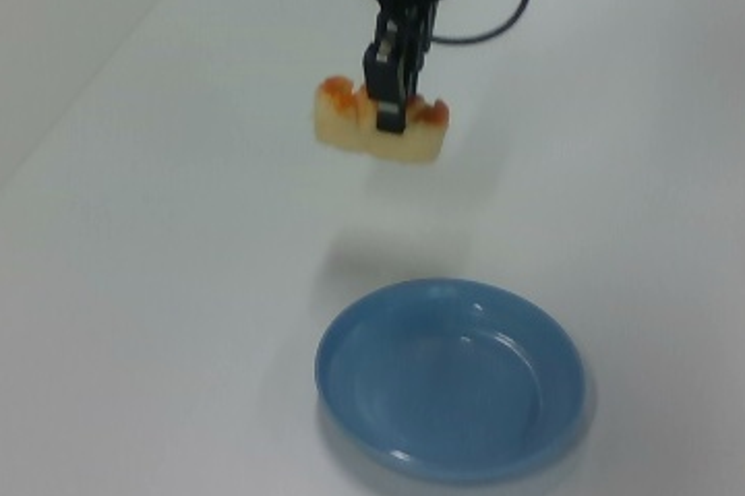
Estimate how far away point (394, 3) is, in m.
0.923
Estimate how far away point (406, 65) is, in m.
0.966
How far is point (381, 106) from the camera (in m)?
0.992
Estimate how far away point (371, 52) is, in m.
0.927
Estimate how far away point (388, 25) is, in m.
0.937
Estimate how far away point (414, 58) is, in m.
0.961
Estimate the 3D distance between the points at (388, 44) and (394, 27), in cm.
1.5
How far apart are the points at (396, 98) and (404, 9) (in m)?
0.071
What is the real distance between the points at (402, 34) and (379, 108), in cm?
8.2
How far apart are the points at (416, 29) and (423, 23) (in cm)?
0.7
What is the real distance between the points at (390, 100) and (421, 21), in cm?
6.4
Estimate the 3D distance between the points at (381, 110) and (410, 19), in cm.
8.6
